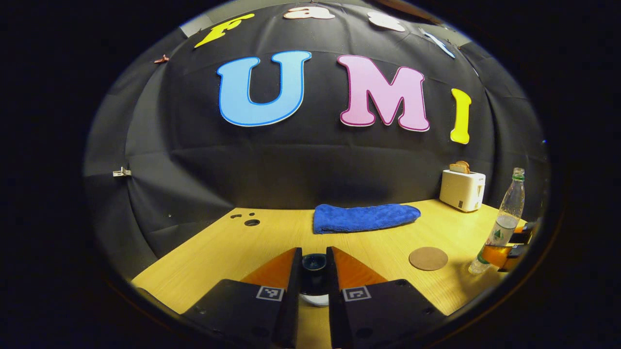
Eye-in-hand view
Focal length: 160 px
Input: From where this photo was taken, how far away is the spot at (259, 164) (centimeters)?
Output: 48.5
Input: the depth at the teacup lid @ (314, 262) (centimeters)?
Output: 11.9
Input: Guess how far the spot at (217, 196) is from the lens. Measure in centimeters.
Output: 54.1
Input: Give me the range from the camera to the spot at (226, 176). Measure in centimeters.
Output: 50.3
Input: How far is the spot at (268, 147) beyond the spot at (379, 251) as seen from the camera (centimeters)?
Output: 17.9
Input: Tell me the distance from the camera to the spot at (389, 132). Measure in centimeters.
Output: 43.5
